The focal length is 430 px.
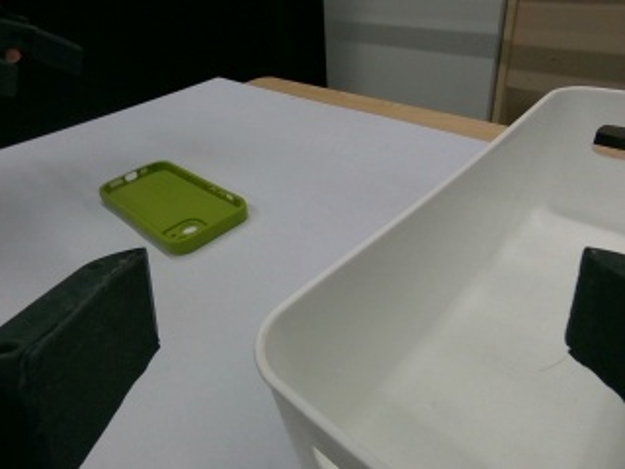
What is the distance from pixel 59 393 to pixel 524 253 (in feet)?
0.937

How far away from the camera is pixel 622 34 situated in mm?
1123

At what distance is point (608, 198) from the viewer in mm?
282

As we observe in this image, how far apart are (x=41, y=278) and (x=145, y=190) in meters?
0.130

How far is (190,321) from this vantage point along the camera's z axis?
0.878 feet

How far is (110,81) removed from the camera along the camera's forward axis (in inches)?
38.24

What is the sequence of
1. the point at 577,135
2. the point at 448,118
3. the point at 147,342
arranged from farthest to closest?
the point at 448,118, the point at 577,135, the point at 147,342

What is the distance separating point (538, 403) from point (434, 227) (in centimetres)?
9.7

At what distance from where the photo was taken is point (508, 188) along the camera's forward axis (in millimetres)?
255

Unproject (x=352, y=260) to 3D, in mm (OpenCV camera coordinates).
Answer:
(15, 10, 155)

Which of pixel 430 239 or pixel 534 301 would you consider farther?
pixel 534 301

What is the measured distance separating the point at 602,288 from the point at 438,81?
1625 millimetres

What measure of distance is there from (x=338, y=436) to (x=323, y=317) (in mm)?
57

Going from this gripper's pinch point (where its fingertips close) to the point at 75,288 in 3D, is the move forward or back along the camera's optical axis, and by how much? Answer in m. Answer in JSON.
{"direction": "back", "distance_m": 0.040}

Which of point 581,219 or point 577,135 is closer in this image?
point 577,135

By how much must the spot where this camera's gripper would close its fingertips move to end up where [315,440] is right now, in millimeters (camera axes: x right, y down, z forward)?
(-10, 49, 6)

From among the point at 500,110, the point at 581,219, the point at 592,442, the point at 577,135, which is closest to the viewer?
the point at 592,442

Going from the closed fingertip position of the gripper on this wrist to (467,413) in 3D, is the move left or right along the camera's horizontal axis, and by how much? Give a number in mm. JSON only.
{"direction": "right", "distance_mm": 62}

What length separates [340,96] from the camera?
2.110ft

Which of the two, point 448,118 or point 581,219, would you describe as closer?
point 581,219

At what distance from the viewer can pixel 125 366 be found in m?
0.080

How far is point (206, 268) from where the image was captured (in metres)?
0.309

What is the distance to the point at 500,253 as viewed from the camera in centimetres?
28.0

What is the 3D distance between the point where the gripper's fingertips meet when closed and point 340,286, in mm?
44

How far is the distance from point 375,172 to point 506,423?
255 mm

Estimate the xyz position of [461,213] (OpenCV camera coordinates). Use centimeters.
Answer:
(7.7, -1.1, 21.5)

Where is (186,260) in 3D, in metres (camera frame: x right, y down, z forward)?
(-0.094, 0.020, 0.318)
